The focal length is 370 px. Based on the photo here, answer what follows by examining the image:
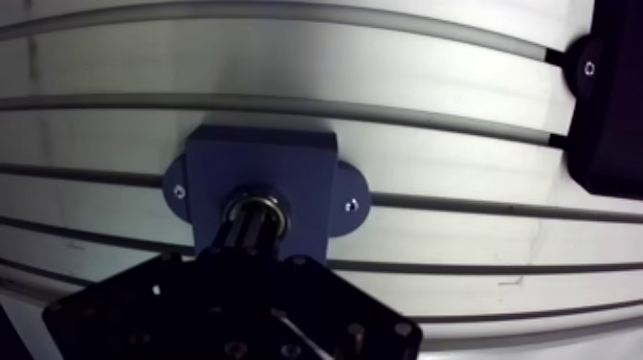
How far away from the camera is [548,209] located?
0.219m

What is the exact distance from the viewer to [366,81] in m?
0.180

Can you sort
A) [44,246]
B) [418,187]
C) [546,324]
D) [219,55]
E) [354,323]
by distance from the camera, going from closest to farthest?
[354,323], [219,55], [418,187], [44,246], [546,324]

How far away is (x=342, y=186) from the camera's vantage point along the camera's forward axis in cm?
19.7

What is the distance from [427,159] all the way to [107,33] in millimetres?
194

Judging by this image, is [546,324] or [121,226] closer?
[121,226]

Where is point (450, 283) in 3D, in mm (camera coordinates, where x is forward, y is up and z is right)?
(241, -66, 93)

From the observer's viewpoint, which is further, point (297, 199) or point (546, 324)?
point (546, 324)

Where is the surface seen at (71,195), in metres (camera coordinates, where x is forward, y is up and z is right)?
(0.214, -0.004, -0.172)

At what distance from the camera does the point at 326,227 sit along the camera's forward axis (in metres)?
0.188

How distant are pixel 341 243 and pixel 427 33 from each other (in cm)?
13.3

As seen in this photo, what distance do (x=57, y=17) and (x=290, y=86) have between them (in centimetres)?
15.5

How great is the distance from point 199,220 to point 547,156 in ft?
0.687

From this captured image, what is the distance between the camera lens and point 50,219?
8.79 inches

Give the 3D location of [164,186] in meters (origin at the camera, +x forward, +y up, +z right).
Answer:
(0.199, 0.002, -0.089)

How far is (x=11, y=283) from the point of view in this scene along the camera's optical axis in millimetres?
259

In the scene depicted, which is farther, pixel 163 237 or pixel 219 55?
pixel 163 237

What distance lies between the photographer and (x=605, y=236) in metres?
0.224

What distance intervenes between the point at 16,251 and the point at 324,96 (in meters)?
0.295

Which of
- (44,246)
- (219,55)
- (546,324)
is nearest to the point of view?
(219,55)

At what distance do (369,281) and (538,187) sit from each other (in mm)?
128

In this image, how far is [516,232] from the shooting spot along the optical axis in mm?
221

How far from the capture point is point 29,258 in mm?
243
